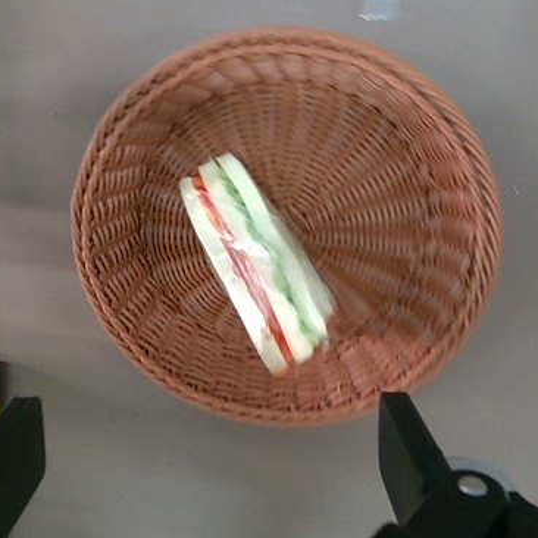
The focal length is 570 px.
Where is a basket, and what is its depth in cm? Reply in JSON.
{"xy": [407, 169], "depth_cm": 41.7}
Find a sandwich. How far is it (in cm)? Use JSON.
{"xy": [255, 281], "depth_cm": 35.8}
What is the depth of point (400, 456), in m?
0.125
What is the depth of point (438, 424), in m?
0.495
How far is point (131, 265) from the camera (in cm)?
44.1
